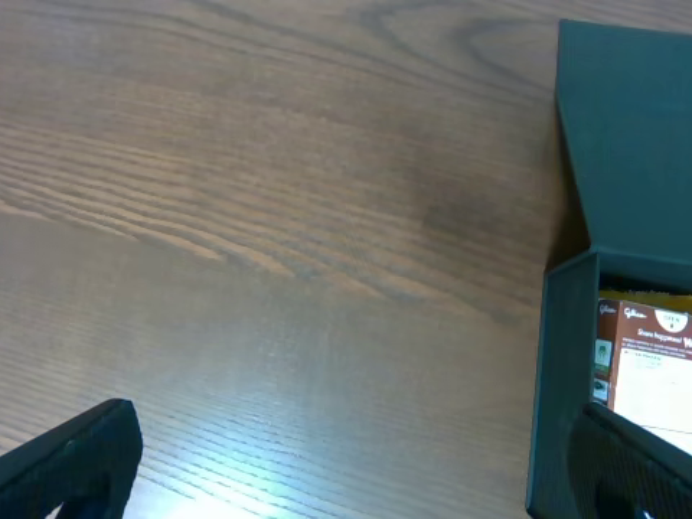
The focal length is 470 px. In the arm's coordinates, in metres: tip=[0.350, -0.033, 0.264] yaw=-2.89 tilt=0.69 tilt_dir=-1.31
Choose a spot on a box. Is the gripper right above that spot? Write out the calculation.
Box: at (655, 343)
Spot straight below the gripper: (348, 387)
Error right in the picture ≈ 0.194 m
Error up in the picture ≈ 0.030 m
Picture right, in the arm's axes = (cos(yaw), sin(yaw)) = (cos(-2.89), sin(-2.89)) = (-0.969, -0.249)
Picture up, in the arm's axes = (-sin(yaw), cos(yaw)) = (0.249, -0.969)
Move = error right × picture right + error up × picture up = 0.194 × (-0.969, -0.249) + 0.030 × (0.249, -0.969) = (-0.181, -0.077) m
Goal = tip + move = (0.350, -0.033) + (-0.181, -0.077) = (0.169, -0.110) m
Length of the move = √((-0.181)² + (-0.077)²) = 0.197 m
Lined up (within 0.02 m)? 0.197 ≥ 0.02, so no
